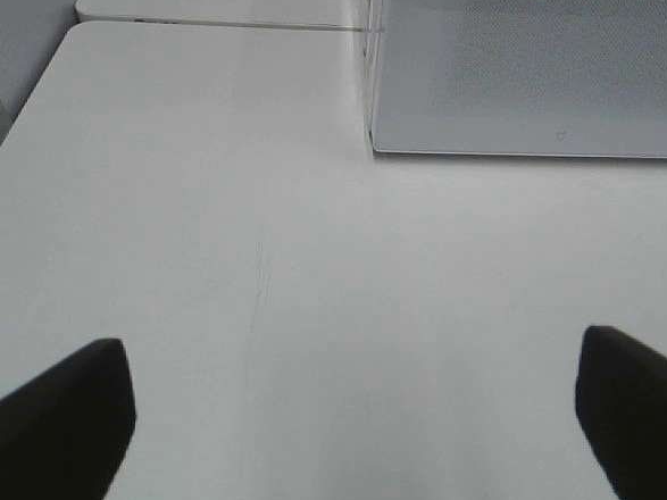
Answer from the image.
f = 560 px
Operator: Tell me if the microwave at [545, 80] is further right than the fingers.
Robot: yes
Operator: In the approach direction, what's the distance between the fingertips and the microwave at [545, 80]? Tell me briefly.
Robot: The gripper's remaining advance to be level with the microwave at [545, 80] is 39.1 centimetres.
